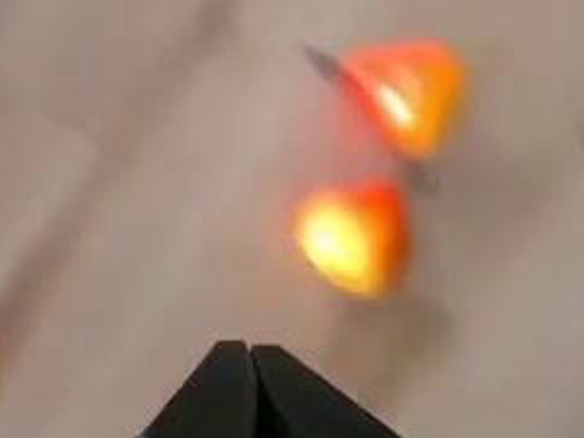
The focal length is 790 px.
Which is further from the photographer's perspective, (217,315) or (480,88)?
(480,88)

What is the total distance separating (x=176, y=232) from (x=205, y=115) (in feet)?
0.127

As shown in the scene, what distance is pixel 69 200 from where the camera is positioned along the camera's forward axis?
0.791 ft

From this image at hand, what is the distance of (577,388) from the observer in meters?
0.271

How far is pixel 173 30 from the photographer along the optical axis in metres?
0.254

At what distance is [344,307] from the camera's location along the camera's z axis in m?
0.257

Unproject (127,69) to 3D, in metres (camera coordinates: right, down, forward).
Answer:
(-0.053, -0.048, 0.249)

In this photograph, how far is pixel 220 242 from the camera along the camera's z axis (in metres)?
0.250

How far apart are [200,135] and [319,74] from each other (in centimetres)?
4.4

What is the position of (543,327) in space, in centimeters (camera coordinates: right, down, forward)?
(8.0, 3.6, 27.1)

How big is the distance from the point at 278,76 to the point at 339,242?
62 mm

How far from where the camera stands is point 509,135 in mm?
275

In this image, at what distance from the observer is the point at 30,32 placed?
0.244m

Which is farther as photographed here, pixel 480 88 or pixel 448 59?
pixel 480 88

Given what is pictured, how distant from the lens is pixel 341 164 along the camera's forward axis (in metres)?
0.261

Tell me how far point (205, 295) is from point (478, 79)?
0.380 ft

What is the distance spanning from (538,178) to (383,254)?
7.3 cm

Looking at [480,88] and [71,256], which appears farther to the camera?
[480,88]

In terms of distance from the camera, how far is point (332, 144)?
0.262 m

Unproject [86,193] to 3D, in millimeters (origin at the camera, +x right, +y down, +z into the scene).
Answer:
(-65, -8, 243)
